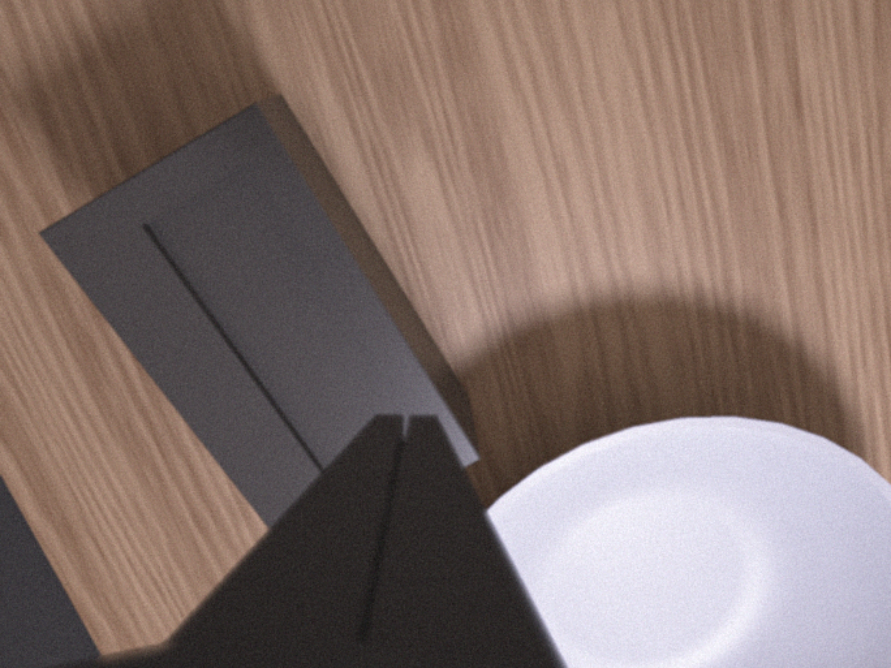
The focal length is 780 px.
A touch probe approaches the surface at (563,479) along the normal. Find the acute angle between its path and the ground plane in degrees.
~50 degrees
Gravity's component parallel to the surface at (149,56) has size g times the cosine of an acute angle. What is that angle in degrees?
~90 degrees
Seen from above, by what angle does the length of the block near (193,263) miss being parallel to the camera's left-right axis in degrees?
~60 degrees
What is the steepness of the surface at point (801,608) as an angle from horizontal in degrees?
~38 degrees
